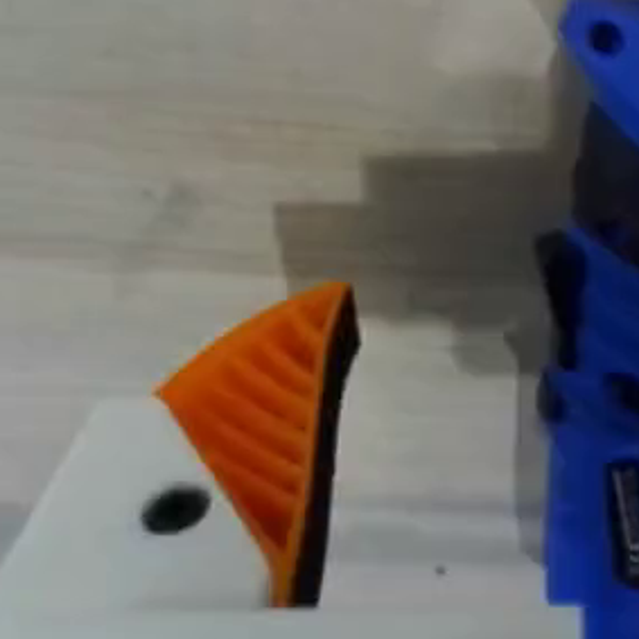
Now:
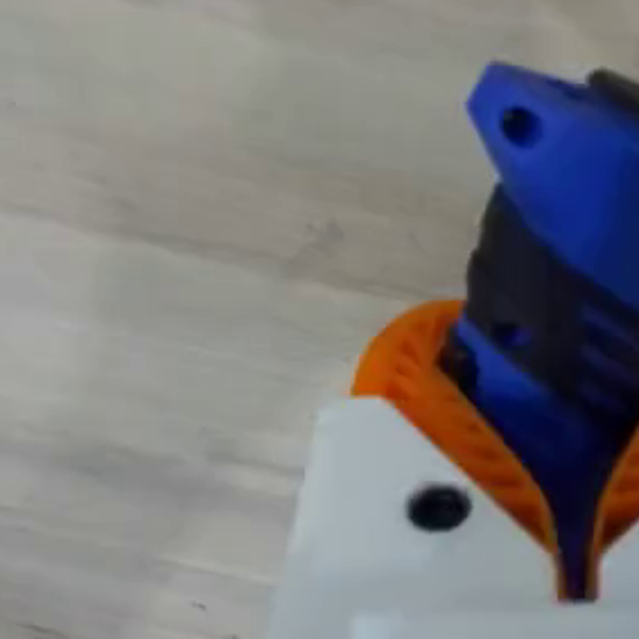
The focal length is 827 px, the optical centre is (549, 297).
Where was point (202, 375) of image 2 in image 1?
[52, 408]
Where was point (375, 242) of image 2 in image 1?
[254, 204]
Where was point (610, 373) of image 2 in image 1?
moved
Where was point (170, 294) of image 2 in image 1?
out of view
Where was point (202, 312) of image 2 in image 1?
[22, 330]
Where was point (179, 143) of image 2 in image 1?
out of view
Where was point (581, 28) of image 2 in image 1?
out of view
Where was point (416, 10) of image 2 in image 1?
out of view
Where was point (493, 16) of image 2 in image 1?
out of view
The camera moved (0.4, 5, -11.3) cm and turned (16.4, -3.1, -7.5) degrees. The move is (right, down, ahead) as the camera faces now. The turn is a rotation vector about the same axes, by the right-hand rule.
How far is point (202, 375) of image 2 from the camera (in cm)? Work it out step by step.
Same point in image 1: (52, 408)
Lens distortion: small
Without the rotation = (52, 408) rotated by (-16.4, 3.1, 7.5) degrees = (52, 589)
Shift in y = 589 - 375 = 214 px
Pixels from centre = 589 - 297 = 292 px
Depth = (focal length * move down - pixels from centre * move ahead) / shift = (827 * 5 - 292 * (-11.3)) / 214 = (4135 - (-3299.6)) / 214 = 7434.6 / 214 = 34.7 cm
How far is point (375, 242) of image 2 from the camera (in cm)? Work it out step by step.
Same point in image 1: (254, 204)
Lens distortion: small
Without the rotation = (254, 204) rotated by (-16.4, 3.1, 7.5) degrees = (302, 407)
Shift in y = 407 - 242 = 165 px
Pixels from centre = 407 - 297 = 110 px
Depth = (focal length * move down - pixels from centre * move ahead) / shift = (827 * 5 - 110 * (-11.3)) / 165 = (4135 - (-1243)) / 165 = 5378 / 165 = 32.6 cm
